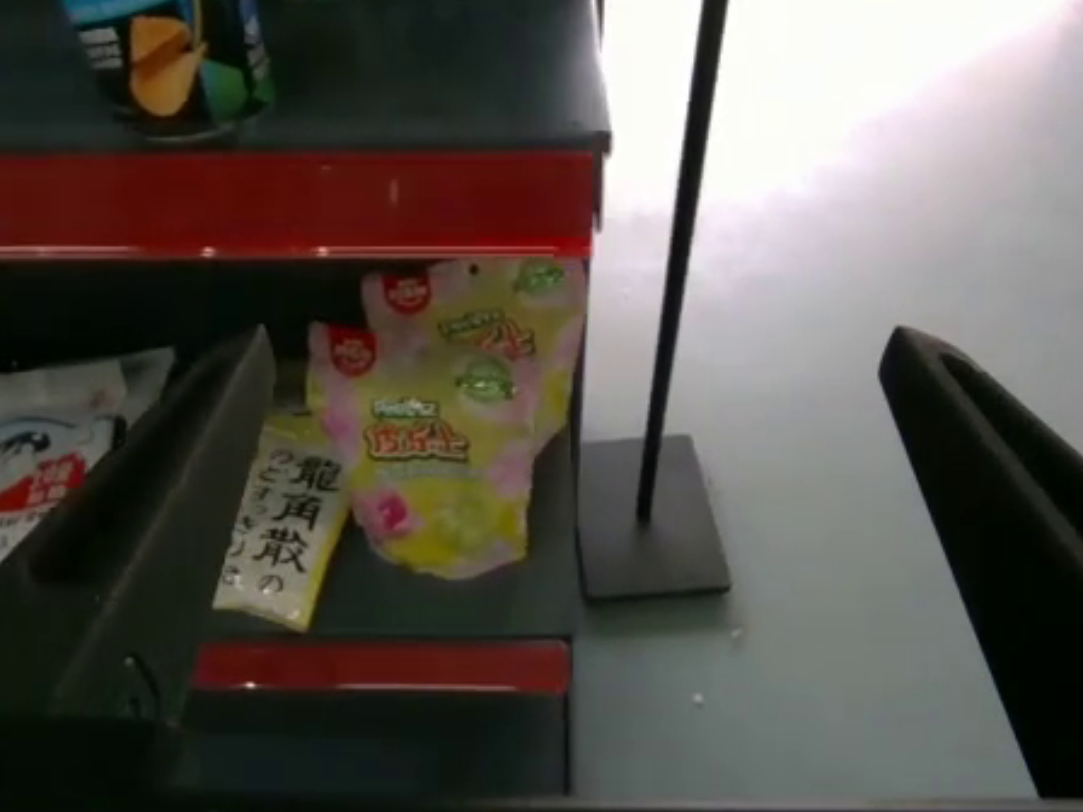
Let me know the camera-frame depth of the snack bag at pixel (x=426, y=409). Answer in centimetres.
56.1 cm
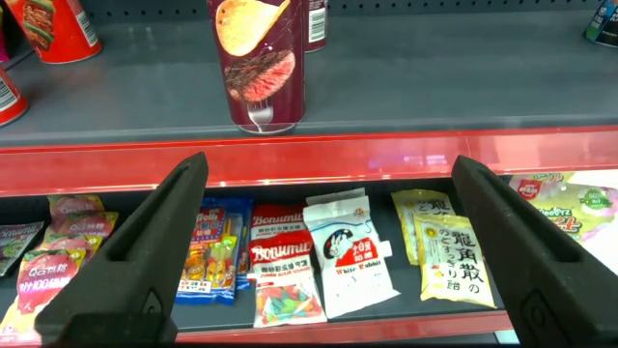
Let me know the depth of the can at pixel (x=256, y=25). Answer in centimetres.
20.2 cm
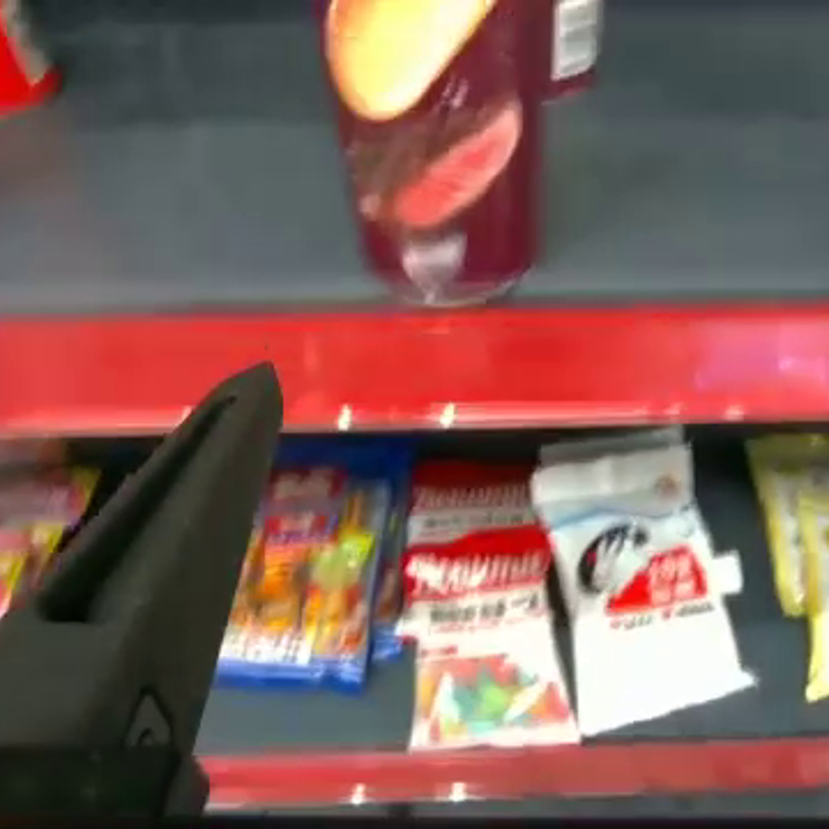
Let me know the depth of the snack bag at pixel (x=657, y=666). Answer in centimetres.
58.6 cm
